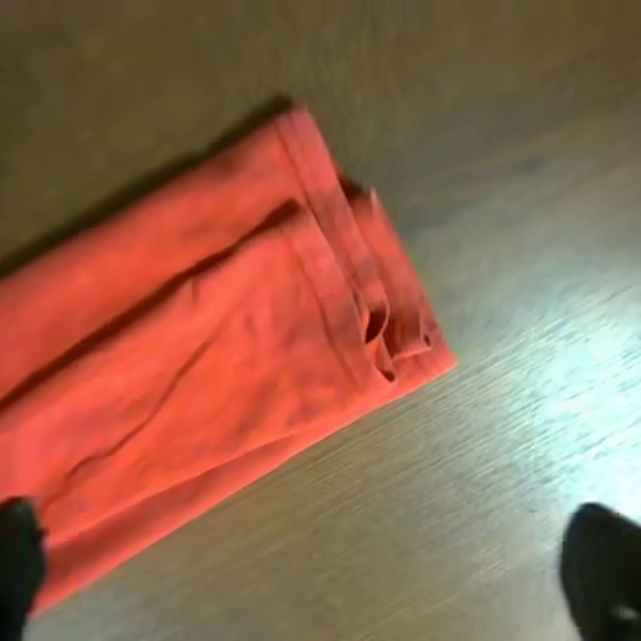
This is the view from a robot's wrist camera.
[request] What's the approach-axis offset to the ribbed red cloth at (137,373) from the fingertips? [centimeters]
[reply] 15.5 cm
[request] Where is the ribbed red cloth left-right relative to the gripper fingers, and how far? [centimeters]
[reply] 7.5 cm to the left
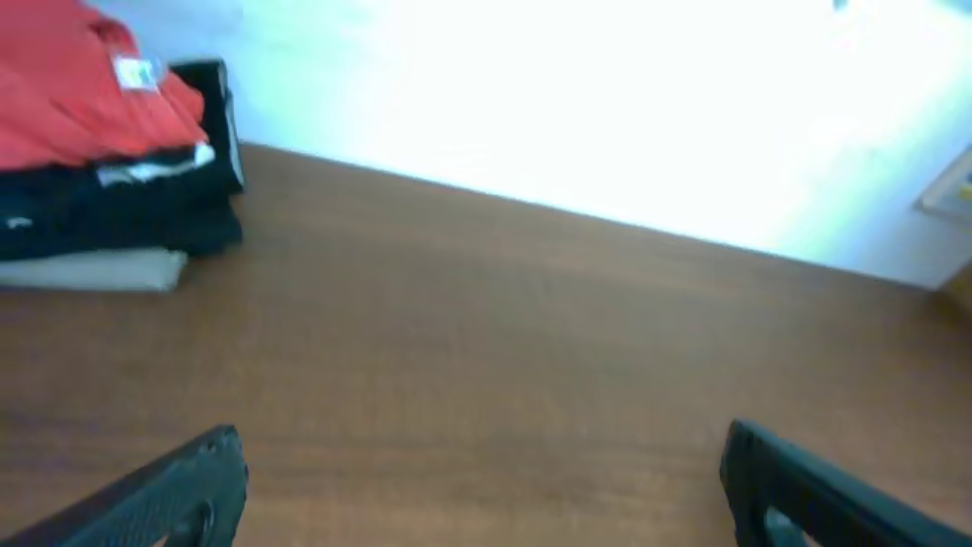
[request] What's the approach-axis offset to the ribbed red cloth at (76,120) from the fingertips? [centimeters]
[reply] 27.6 cm
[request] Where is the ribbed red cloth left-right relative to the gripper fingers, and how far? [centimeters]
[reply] 28.2 cm to the left
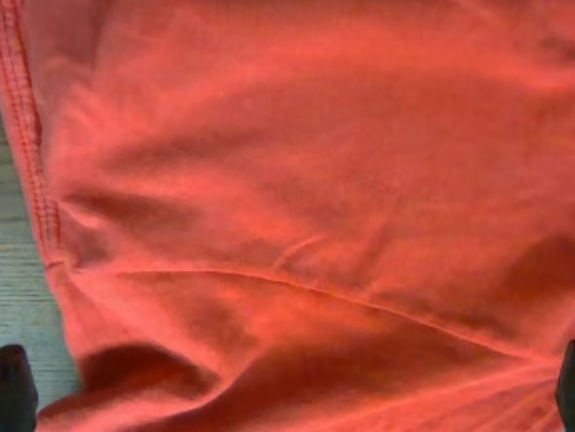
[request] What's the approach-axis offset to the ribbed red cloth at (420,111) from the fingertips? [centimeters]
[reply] 11.5 cm
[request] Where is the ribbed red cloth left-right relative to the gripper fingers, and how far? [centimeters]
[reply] 4.3 cm to the right
